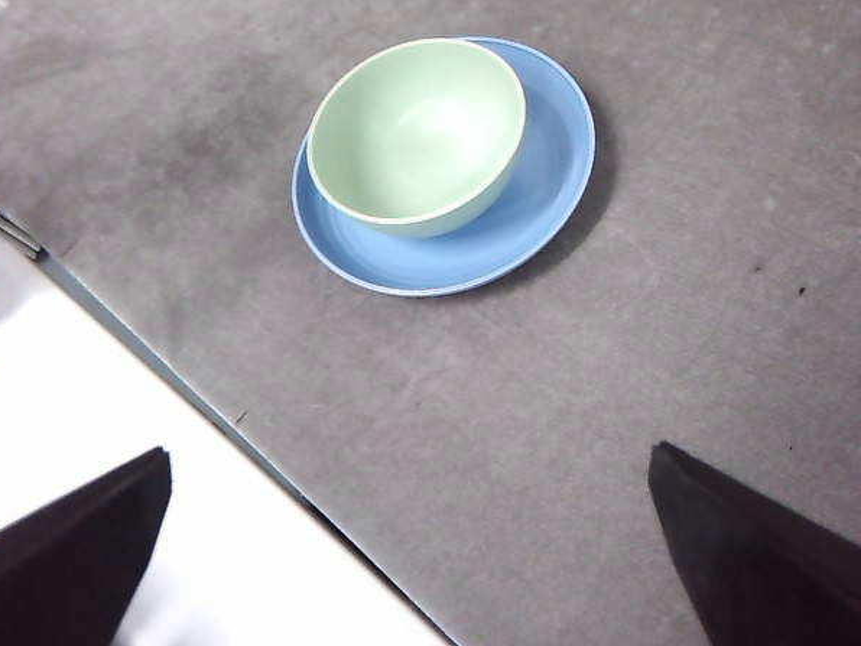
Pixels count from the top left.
the plate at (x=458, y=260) range from camera (m): 0.403
the bowl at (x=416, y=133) range from camera (m): 0.447
left or right from the jaws to the plate: right
wrist cam up-down from the gripper's centerline to the bowl (m): up by 0.023
